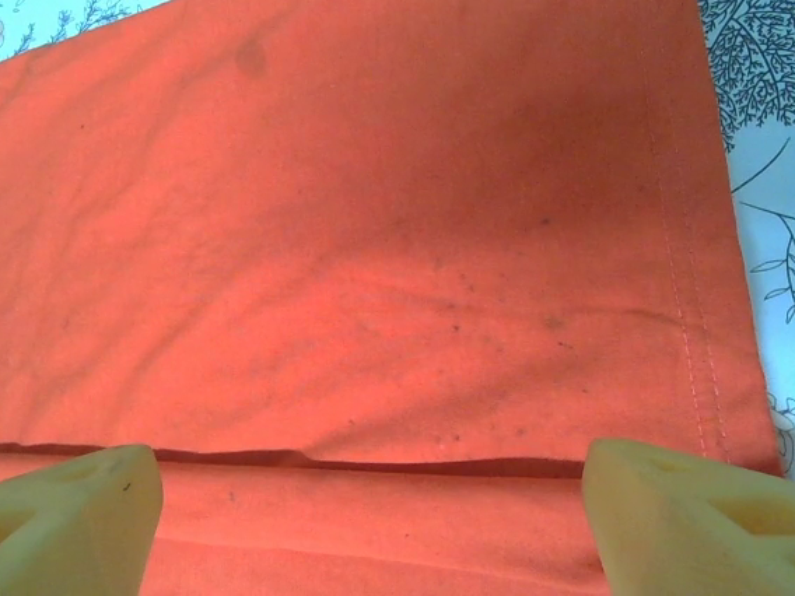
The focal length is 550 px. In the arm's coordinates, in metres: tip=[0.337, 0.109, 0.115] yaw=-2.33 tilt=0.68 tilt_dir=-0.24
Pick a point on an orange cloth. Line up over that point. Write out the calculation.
Orange cloth: at (356, 228)
Where the gripper would land: (480, 400)
Offset right in the image ≈ -0.044 m
Offset up in the image ≈ 0.063 m
Image right, in the arm's axes = (cos(yaw), sin(yaw)) = (cos(-2.33), sin(-2.33)) = (-0.688, -0.725)
Image up, in the arm's axes = (-sin(yaw), cos(yaw)) = (0.725, -0.688)
Move = offset right × image right + offset up × image up = -0.044 × (-0.688, -0.725) + 0.063 × (0.725, -0.688) = (0.076, -0.011) m
New position = tip + move = (0.337, 0.109) + (0.076, -0.011) = (0.413, 0.098) m
Length of the move = √(0.076² + (-0.011)²) = 0.077 m
Lined up before moving (within 0.02 m)? 0.077 ≥ 0.02, so no
